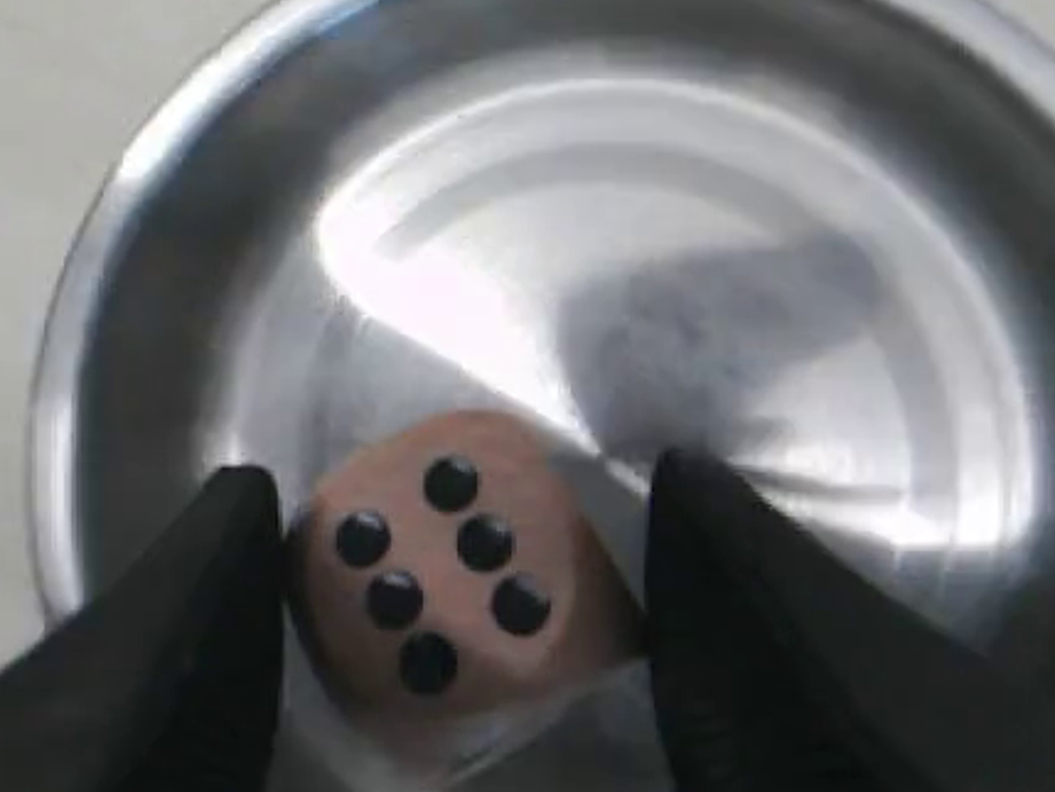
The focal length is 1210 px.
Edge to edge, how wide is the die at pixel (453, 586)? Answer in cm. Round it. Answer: Roughly 3 centimeters.
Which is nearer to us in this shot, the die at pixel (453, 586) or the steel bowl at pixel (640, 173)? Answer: The die.
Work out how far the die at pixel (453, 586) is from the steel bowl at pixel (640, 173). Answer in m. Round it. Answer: Roughly 0.12 meters.
